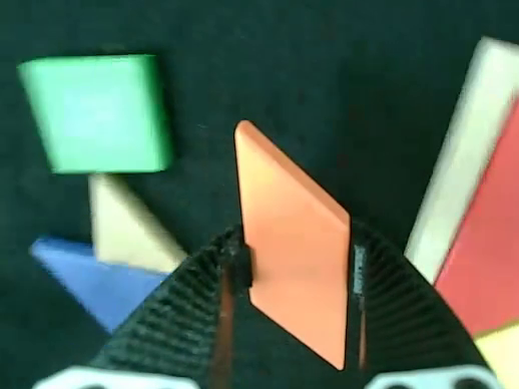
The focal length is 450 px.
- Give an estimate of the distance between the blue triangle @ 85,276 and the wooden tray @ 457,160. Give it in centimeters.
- Roughly 14.3 cm.
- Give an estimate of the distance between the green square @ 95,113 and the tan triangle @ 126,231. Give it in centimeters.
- Roughly 4.4 cm.
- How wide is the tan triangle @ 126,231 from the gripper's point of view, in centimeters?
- It's about 3.7 cm across.
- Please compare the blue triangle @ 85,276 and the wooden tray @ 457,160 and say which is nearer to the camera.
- Looks like the wooden tray.
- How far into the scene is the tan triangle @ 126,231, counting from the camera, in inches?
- Depth: 6.5 in.
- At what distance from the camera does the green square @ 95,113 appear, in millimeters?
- 147 mm, roughly.
